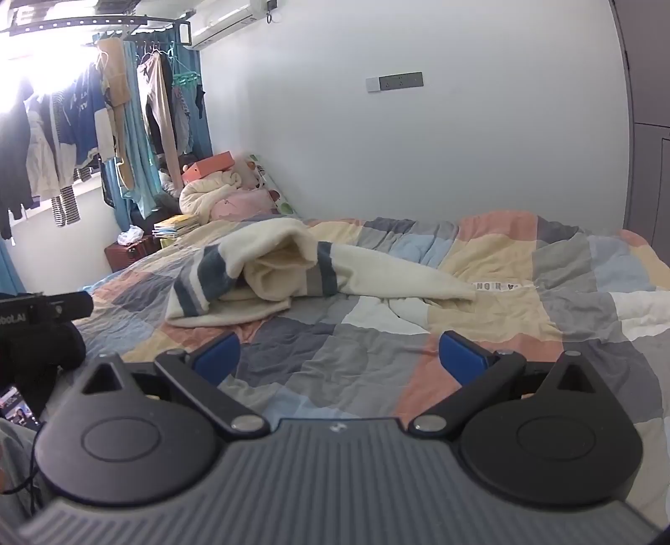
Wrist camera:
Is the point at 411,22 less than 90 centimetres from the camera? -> no
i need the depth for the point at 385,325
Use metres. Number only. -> 0.479
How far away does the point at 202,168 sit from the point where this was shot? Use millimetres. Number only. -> 2006
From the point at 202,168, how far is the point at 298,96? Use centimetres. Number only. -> 85.1
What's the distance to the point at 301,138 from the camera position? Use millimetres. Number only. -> 2110
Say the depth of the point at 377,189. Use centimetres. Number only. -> 202.3
